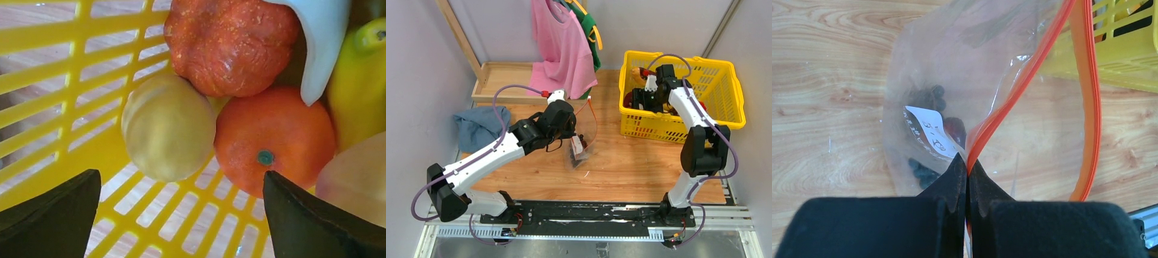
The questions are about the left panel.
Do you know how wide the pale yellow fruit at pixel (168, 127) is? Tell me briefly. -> It's about 0.063m across.
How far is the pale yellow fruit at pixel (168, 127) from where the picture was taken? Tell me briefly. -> Depth: 0.178m.
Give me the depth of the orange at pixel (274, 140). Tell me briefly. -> The orange at pixel (274, 140) sits about 0.185m away.
